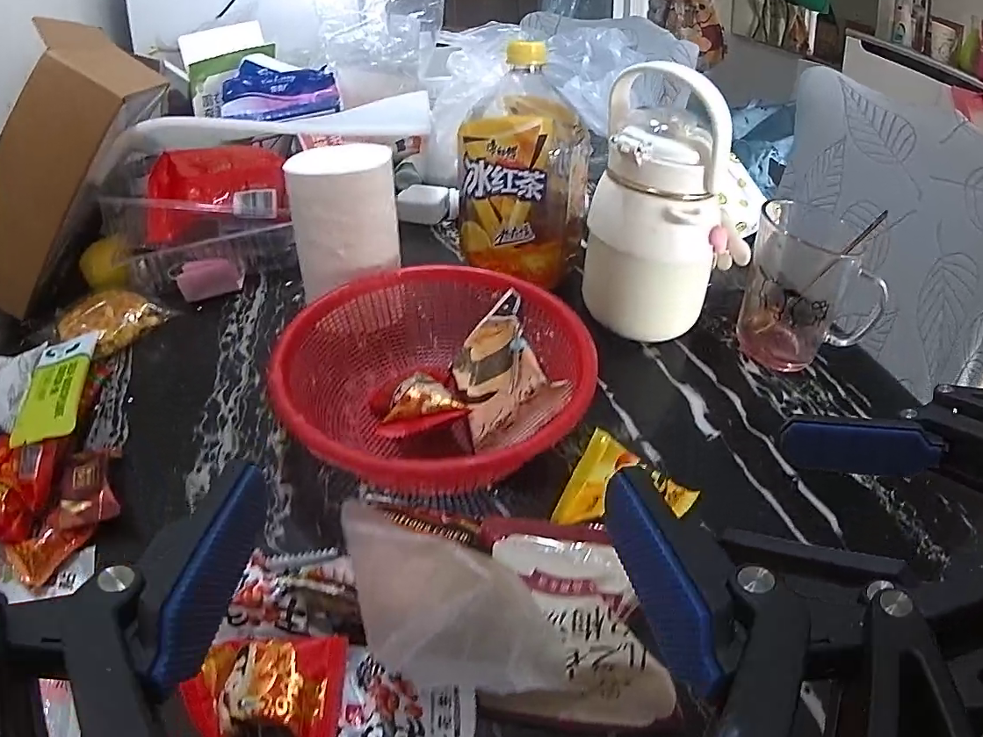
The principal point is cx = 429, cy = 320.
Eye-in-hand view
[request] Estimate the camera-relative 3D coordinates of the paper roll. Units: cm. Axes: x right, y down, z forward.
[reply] (-5.9, -9.1, 33.5)
